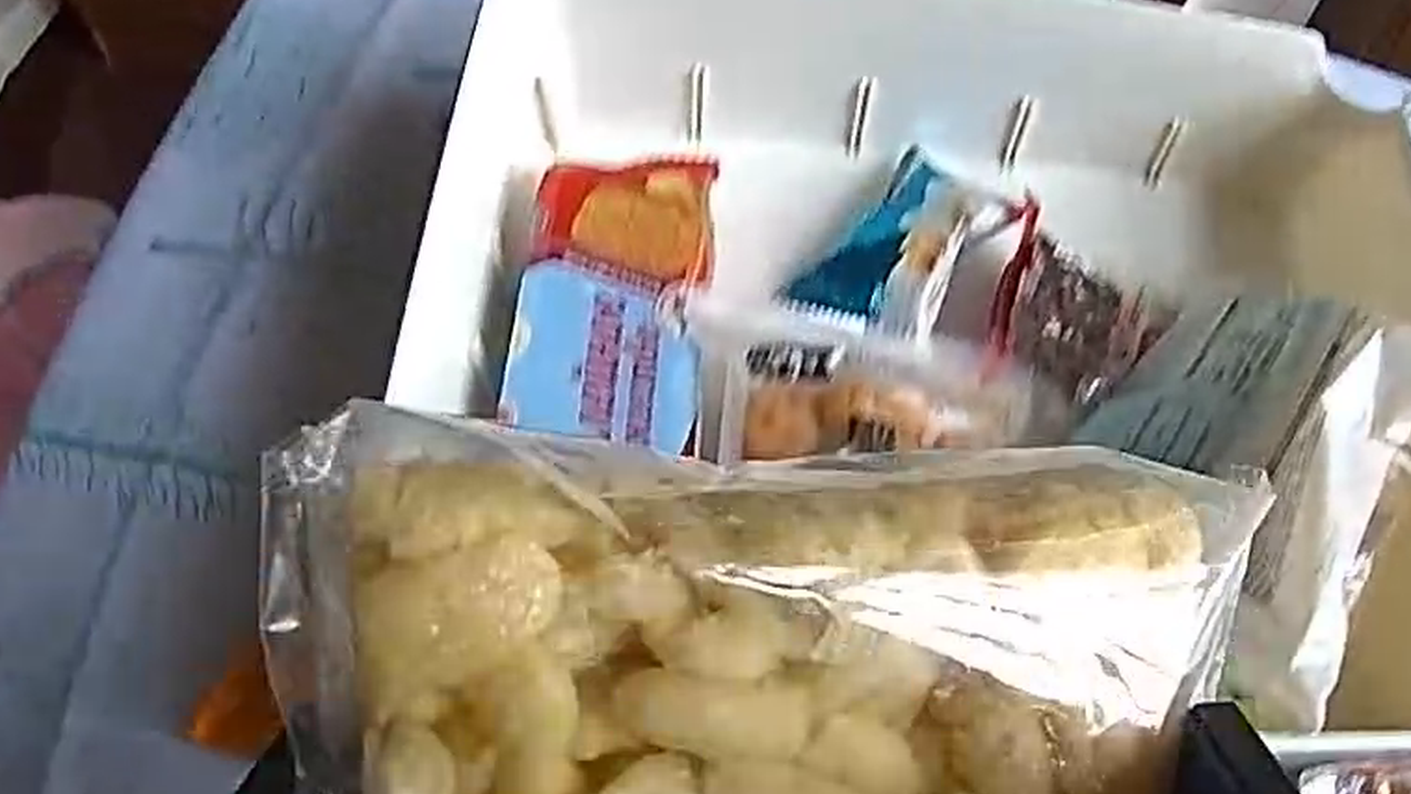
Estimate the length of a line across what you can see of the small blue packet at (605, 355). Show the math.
True span ~ 5.7 cm
Edges: (511, 338), (698, 373)
Span in pixels = sqrt((698 - 511)**2 + (373 - 338)**2) = 190 px
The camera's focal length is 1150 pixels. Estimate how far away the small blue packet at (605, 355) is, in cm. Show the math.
Distance from the camera = focal length * true span / span in pixels = 1150 * 5.7 / 190 = 34.5 cm
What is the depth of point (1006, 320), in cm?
37.3
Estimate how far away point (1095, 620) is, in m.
0.106
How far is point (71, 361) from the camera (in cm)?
37.7
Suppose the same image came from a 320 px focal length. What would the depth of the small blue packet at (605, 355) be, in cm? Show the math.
Distance from the camera = focal length * true span / span in pixels = 320 * 5.7 / 190 = 9.6 cm
